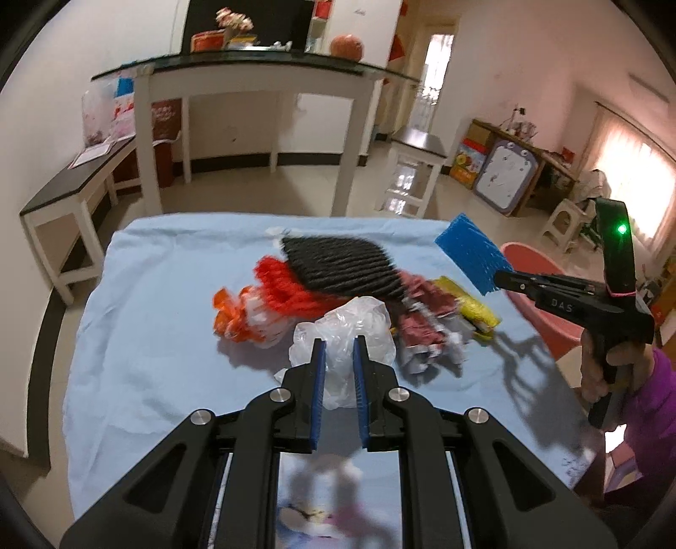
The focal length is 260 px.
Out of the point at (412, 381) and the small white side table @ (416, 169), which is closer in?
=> the point at (412, 381)
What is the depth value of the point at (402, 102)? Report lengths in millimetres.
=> about 2810 millimeters
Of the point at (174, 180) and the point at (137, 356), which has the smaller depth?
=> the point at (137, 356)
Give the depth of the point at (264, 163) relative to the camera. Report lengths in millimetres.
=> about 1715 millimeters
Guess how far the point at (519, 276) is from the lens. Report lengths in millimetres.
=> about 207 millimeters
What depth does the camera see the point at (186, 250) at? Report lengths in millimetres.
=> about 281 millimeters
